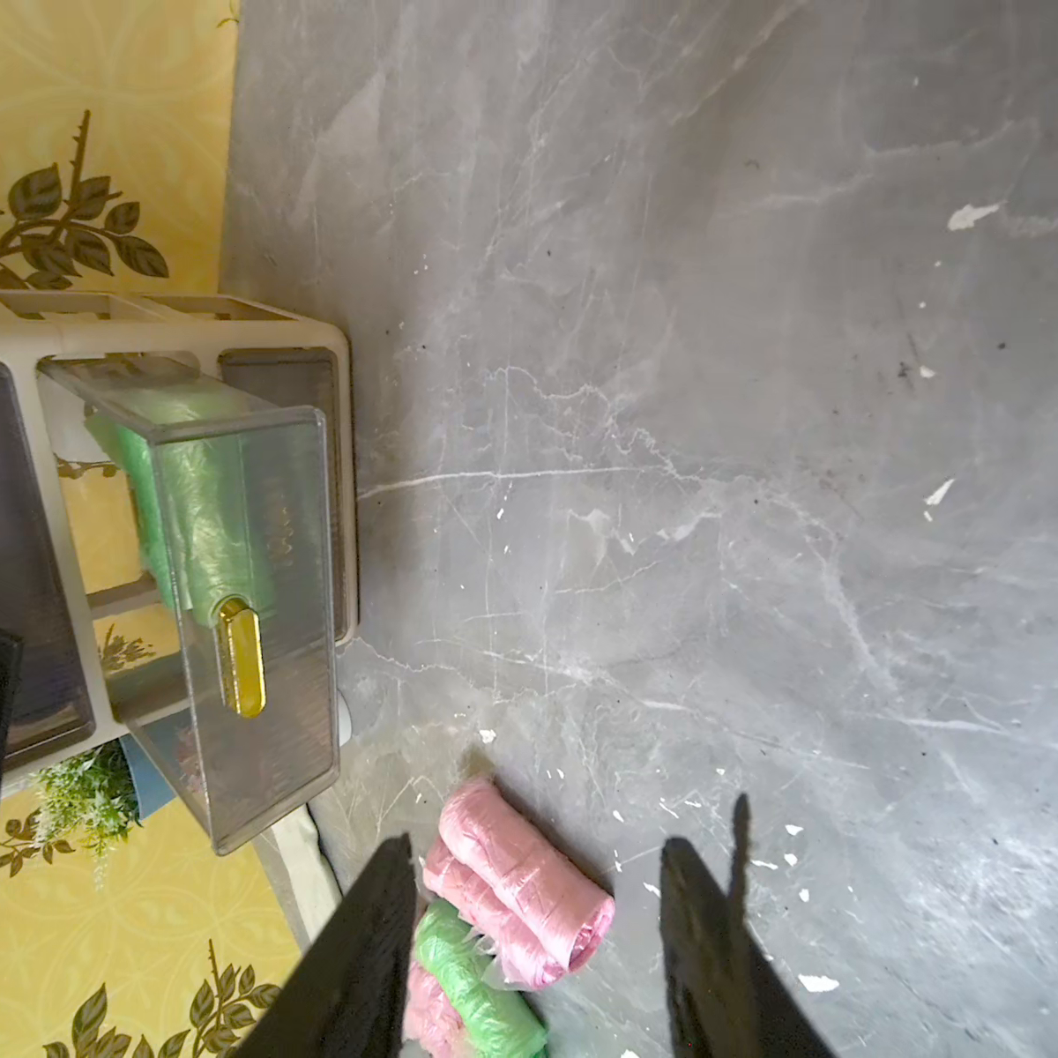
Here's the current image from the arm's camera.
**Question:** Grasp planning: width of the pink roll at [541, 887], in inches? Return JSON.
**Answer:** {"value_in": 1.5}

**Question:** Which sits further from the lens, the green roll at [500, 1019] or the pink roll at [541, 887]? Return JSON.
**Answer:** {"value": "green roll"}

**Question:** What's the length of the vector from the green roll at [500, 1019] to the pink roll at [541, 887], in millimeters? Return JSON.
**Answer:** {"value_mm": 137}

